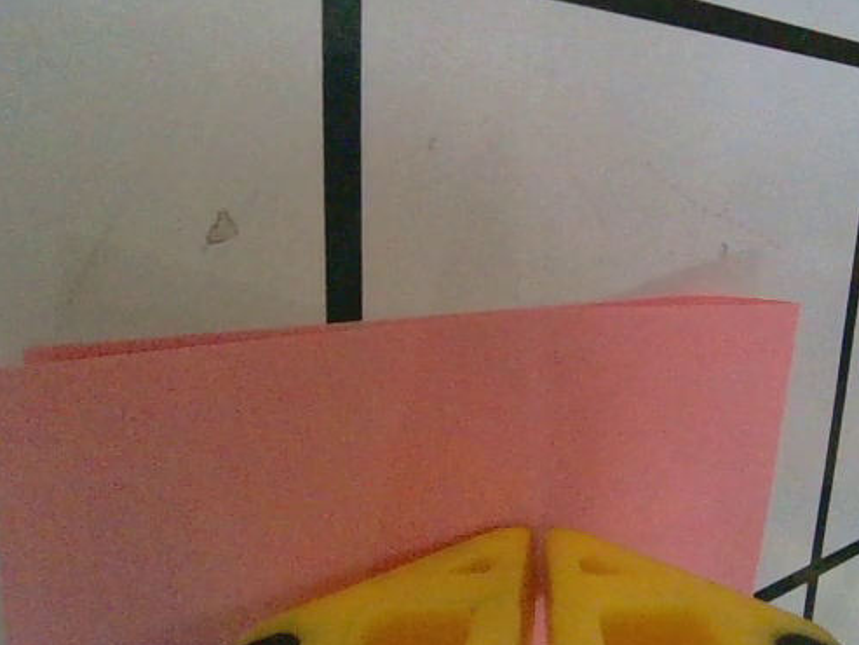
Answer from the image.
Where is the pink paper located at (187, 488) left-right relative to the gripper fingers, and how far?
Left 3.3 cm
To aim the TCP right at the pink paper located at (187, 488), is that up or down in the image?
Up
